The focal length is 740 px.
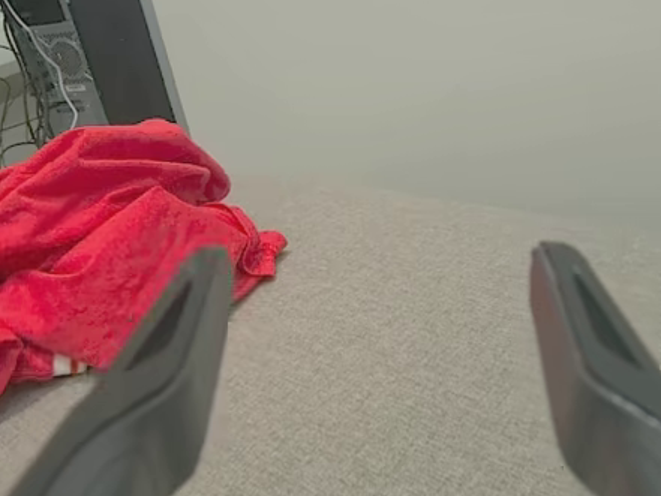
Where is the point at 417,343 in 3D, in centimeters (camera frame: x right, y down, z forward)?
(4.0, 4.3, 35.0)

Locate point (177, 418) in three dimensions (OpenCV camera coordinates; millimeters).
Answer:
(-17, 18, 85)

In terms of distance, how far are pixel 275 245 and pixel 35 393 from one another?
0.484 ft

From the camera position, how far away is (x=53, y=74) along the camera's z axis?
64.67 inches

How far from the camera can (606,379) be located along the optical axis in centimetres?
8.4

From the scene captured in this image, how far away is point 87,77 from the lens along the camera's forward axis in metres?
1.62

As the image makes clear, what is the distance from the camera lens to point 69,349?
369 millimetres

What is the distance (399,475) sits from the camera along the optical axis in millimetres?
282

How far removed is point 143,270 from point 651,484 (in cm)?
32.7

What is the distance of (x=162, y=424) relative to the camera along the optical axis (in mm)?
82

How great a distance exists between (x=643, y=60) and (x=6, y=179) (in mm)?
510

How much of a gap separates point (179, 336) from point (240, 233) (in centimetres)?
33.0

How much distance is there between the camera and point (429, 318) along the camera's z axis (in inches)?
14.46

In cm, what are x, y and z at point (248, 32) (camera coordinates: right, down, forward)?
(-10.2, -26.1, 88.0)

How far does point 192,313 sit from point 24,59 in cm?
174.3

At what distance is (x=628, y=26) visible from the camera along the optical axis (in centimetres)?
61.0

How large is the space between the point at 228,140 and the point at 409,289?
64.9 cm

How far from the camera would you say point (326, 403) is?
12.79 inches
